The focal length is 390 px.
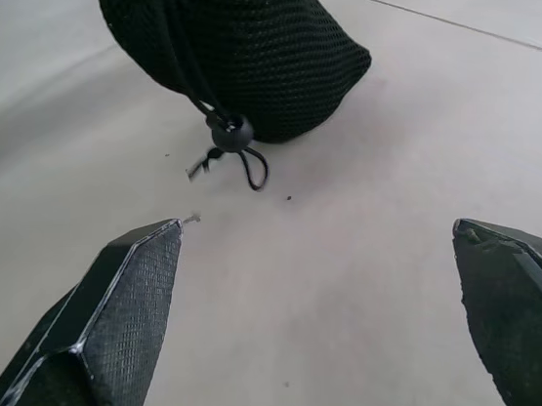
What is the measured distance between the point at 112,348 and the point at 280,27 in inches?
5.79

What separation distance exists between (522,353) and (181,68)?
0.463 feet

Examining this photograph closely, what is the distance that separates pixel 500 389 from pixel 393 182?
0.352ft

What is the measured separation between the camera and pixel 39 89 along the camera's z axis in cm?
30.1

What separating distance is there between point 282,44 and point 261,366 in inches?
5.22

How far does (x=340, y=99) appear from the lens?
21.0cm

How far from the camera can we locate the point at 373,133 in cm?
19.5

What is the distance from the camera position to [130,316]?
0.070 m

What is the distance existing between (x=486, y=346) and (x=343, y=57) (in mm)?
162

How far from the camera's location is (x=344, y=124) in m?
0.204

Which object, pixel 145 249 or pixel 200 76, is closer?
pixel 145 249

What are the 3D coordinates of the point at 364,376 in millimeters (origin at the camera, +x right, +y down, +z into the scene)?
(30, 55, 123)

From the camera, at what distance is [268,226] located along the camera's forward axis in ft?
0.563

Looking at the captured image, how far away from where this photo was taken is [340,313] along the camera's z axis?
0.139 m

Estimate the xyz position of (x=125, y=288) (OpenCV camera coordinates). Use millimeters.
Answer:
(-26, 15, 70)

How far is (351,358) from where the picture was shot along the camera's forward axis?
128 mm

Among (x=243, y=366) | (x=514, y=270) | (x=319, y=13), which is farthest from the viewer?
(x=319, y=13)

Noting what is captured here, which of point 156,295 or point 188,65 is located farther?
point 188,65

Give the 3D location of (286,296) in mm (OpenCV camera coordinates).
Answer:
(6, 36, 148)

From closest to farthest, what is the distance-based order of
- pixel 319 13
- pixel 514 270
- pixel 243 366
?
pixel 514 270
pixel 243 366
pixel 319 13

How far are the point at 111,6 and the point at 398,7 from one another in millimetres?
207

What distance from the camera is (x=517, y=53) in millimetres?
210
